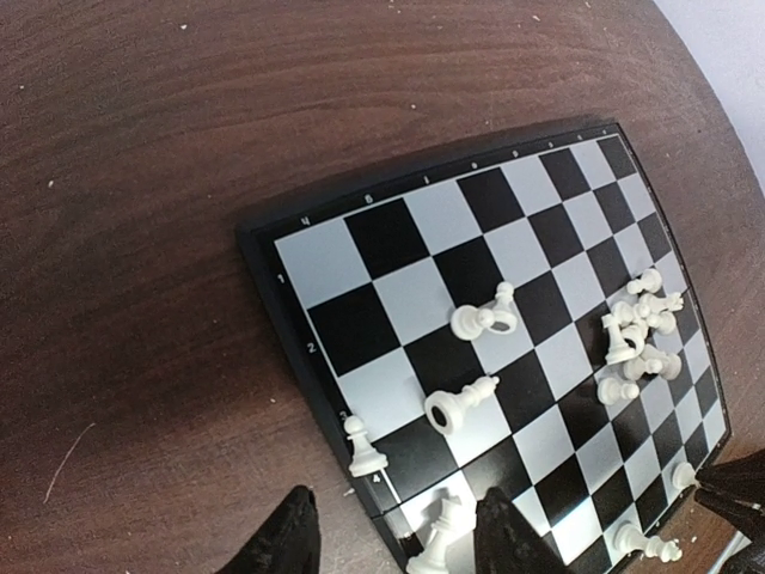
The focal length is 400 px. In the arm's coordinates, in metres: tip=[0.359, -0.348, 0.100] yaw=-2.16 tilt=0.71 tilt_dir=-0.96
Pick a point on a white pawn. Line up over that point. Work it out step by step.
White pawn: pixel (371, 460)
Spot straight below the gripper: (351, 464)
Gap right in the picture ≈ 0.007 m
Gap up in the picture ≈ 0.001 m
Picture right, in the arm's axes = (cos(yaw), sin(yaw)) = (cos(-2.16), sin(-2.16)) = (-0.556, -0.831)
Picture up, in the arm's axes = (-sin(yaw), cos(yaw)) = (0.831, -0.556)
Move = gap right · picture right + gap up · picture up = 0.007 · (-0.556, -0.831) + 0.001 · (0.831, -0.556) = (-0.003, -0.006) m
Goal = tip + move = (0.359, -0.348) + (-0.003, -0.006) = (0.356, -0.354) m
Length of the move = √((-0.003)² + (-0.006)²) = 0.007 m
Lined up already (within 0.02 m)? 0.007 < 0.02, so yes
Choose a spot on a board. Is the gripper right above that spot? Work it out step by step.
Board: pixel (365, 268)
Spot straight below the gripper: (351, 464)
Gap right in the picture ≈ 0.007 m
Gap up in the picture ≈ 0.083 m
Picture right, in the arm's axes = (cos(yaw), sin(yaw)) = (cos(-2.16), sin(-2.16)) = (-0.556, -0.831)
Picture up, in the arm's axes = (-sin(yaw), cos(yaw)) = (0.831, -0.556)
Move = gap right · picture right + gap up · picture up = 0.007 · (-0.556, -0.831) + 0.083 · (0.831, -0.556) = (0.065, -0.052) m
Goal = tip + move = (0.359, -0.348) + (0.065, -0.052) = (0.424, -0.400) m
Length of the move = √(0.065² + (-0.052)²) = 0.083 m
Lined up (within 0.02 m)? 0.083 ≥ 0.02, so no
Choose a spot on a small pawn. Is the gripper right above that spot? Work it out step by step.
Small pawn: pixel (612, 389)
Spot straight below the gripper: (351, 464)
Gap right in the picture ≈ 0.149 m
Gap up in the picture ≈ 0.027 m
Picture right, in the arm's axes = (cos(yaw), sin(yaw)) = (cos(-2.16), sin(-2.16)) = (-0.556, -0.831)
Picture up, in the arm's axes = (-sin(yaw), cos(yaw)) = (0.831, -0.556)
Move = gap right · picture right + gap up · picture up = 0.149 · (-0.556, -0.831) + 0.027 · (0.831, -0.556) = (-0.060, -0.139) m
Goal = tip + move = (0.359, -0.348) + (-0.060, -0.139) = (0.299, -0.487) m
Length of the move = √((-0.060)² + (-0.139)²) = 0.151 m
Lined up (within 0.02 m)? 0.151 ≥ 0.02, so no
